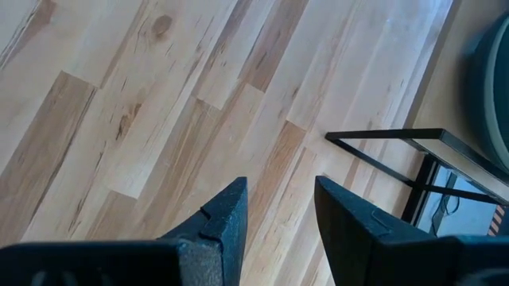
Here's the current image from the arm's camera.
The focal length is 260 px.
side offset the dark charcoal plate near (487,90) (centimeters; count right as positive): 20.0
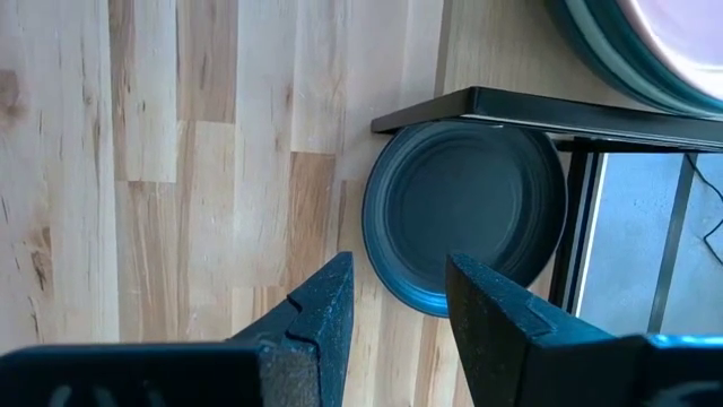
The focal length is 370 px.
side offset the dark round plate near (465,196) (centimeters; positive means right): 8.1
